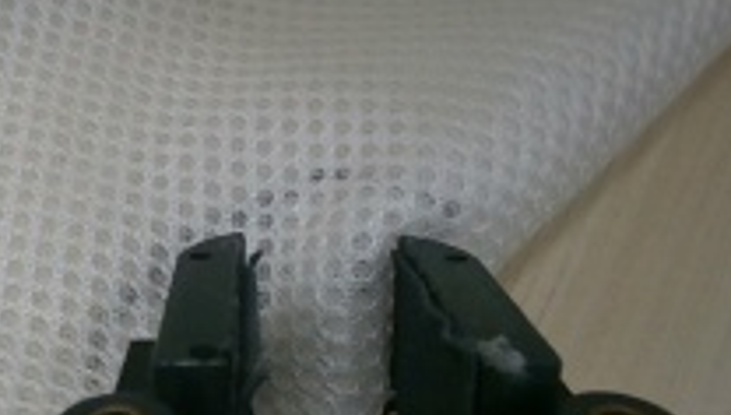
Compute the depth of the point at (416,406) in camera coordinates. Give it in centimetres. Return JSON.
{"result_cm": 8.9}
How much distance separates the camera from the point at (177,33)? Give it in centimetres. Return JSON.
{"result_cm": 13.4}
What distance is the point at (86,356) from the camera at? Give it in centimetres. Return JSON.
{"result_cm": 9.4}
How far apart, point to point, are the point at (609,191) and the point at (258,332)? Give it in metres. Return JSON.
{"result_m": 0.075}
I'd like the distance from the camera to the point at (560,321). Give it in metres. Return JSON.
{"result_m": 0.132}
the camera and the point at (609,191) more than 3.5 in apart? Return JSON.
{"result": true}
